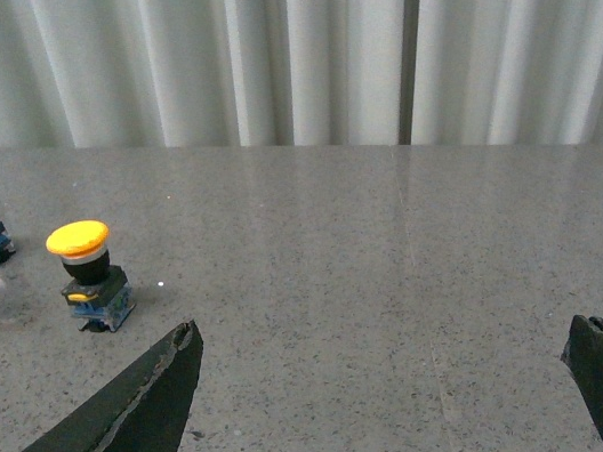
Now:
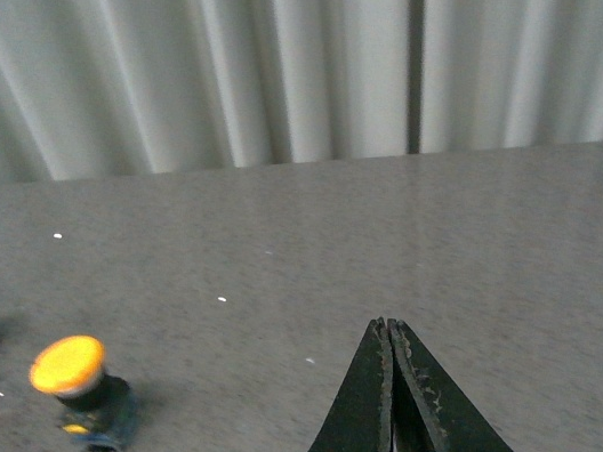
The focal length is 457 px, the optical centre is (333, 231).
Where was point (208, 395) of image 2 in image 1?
[194, 298]
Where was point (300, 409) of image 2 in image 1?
[274, 311]
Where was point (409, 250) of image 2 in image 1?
[389, 211]
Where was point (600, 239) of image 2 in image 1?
[563, 212]
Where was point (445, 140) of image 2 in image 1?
[434, 133]
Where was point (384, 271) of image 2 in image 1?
[364, 223]
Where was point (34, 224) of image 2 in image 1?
[54, 176]
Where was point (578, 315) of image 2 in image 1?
[532, 262]
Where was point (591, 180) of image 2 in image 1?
[563, 172]
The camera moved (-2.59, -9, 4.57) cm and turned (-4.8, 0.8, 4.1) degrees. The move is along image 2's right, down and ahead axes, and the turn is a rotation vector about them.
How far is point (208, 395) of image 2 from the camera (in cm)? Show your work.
In image 1: (194, 298)
Lens distortion: small
Corrected for the turn = (194, 298) rotated by (4.8, -0.8, -4.1) degrees = (192, 269)
Disparity in y = 269 - 395 = -126 px
Pixels from centre = 269 - 231 = 38 px
Depth = (focal length × move down - pixels from centre × move ahead) / disparity = (457 × (-9) - 38 × 4.57) / (-126) = (-4113 - 173.66) / (-126) = -4286.66 / (-126) = 34.0 cm
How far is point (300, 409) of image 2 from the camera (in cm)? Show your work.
In image 1: (274, 311)
Lens distortion: small
Corrected for the turn = (274, 311) rotated by (4.8, -0.8, -4.1) degrees = (273, 276)
Disparity in y = 276 - 409 = -133 px
Pixels from centre = 276 - 231 = 45 px
Depth = (focal length × move down - pixels from centre × move ahead) / disparity = (457 × (-9) - 45 × 4.57) / (-133) = (-4113 - 205.65) / (-133) = -4318.65 / (-133) = 32.5 cm
